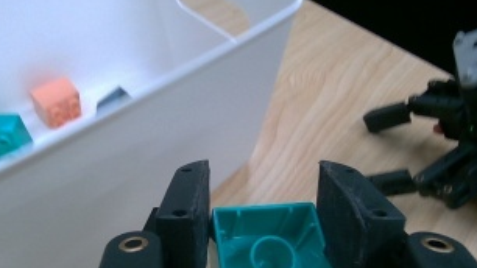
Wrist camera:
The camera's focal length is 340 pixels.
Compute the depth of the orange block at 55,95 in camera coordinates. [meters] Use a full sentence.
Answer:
Along the camera's viewing axis, the orange block at 55,95 is 0.273 m out.
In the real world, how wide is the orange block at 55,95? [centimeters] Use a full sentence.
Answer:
To fit around the orange block at 55,95, the fingers should spread 3.5 cm.
